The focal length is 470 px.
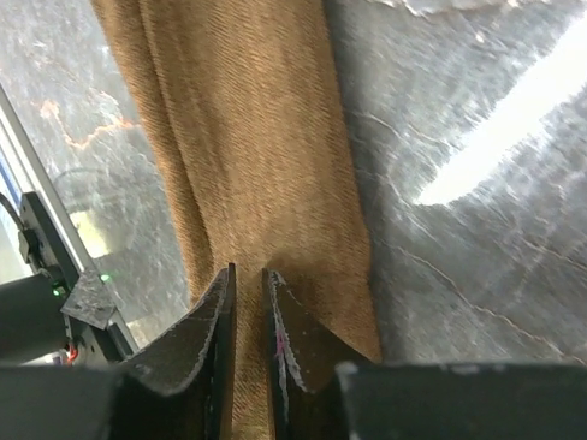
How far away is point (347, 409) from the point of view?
3.8 cm

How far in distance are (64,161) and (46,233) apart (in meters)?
0.070

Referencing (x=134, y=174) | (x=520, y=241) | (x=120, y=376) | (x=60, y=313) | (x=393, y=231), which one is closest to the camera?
(x=120, y=376)

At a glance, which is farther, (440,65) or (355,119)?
(355,119)

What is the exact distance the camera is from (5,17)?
347 millimetres

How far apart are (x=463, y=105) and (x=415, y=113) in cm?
1.4

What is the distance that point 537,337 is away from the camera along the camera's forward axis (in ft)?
0.409

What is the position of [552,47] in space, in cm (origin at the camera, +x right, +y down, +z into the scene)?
(5.7, -3.8, 10.8)

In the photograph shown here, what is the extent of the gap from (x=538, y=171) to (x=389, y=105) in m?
0.044

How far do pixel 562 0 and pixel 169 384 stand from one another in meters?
0.110

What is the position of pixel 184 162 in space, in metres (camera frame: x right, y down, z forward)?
(-0.039, -0.021, 0.167)

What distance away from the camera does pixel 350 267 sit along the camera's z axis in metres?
0.144

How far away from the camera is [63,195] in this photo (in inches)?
13.33

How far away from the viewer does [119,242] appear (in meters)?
0.288

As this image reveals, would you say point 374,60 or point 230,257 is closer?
point 374,60

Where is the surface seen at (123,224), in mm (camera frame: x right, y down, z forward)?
(-103, 3, 278)

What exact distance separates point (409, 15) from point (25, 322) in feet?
1.038

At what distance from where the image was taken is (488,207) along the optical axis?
125 millimetres

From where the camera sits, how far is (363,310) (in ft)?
0.492

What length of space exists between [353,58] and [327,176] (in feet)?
0.121

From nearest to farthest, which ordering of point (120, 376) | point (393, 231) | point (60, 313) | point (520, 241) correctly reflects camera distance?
point (120, 376) → point (520, 241) → point (393, 231) → point (60, 313)

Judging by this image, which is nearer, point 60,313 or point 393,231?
point 393,231

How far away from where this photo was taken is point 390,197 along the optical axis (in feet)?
0.477
